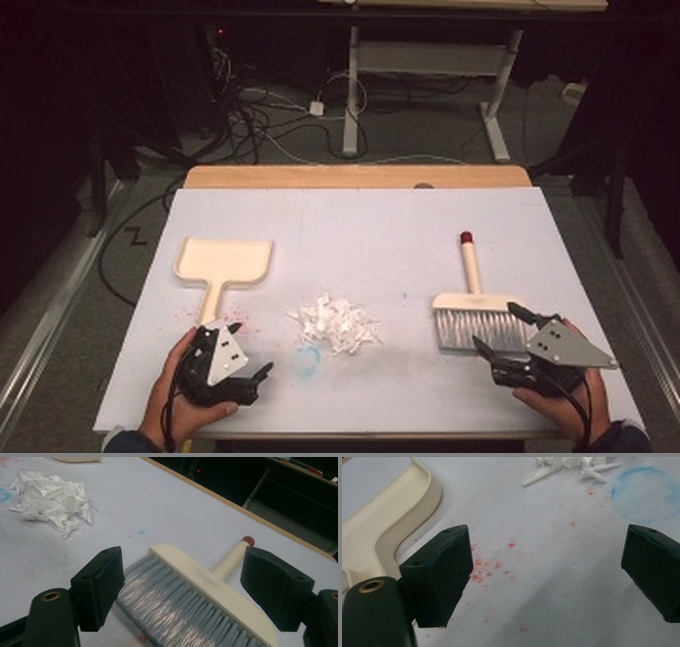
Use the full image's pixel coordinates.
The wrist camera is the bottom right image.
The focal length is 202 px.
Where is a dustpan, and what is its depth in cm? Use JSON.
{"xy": [386, 517], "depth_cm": 20.4}
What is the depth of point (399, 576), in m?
0.15
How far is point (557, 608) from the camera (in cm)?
11.6
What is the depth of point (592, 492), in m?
0.15
